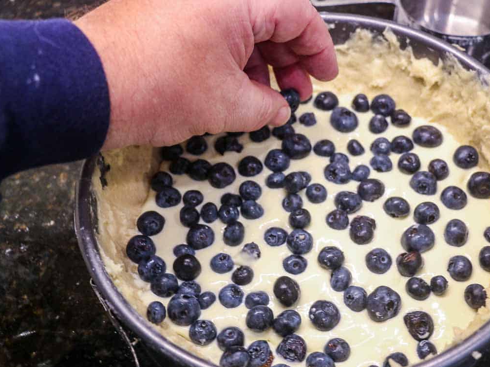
Looking at this photo, what's the depth of the fresh blueberry located at 383,303? Answer: The z-distance from the camera to the fresh blueberry located at 383,303 is 0.375 meters.
How far is the spot at 101,18 from me, looking through this camera? Answer: The depth of the spot at 101,18 is 0.350 meters.
Between the spot at 101,18 and the fresh blueberry located at 383,303, what's the distance? Answer: The actual distance between the spot at 101,18 and the fresh blueberry located at 383,303 is close to 0.174 meters.
distance camera the spot at 435,286 Answer: The distance between the camera and the spot at 435,286 comes out to 0.384 meters.
How far from the camera would you say the spot at 461,128 is? Answer: The photo places the spot at 461,128 at a depth of 0.444 meters.
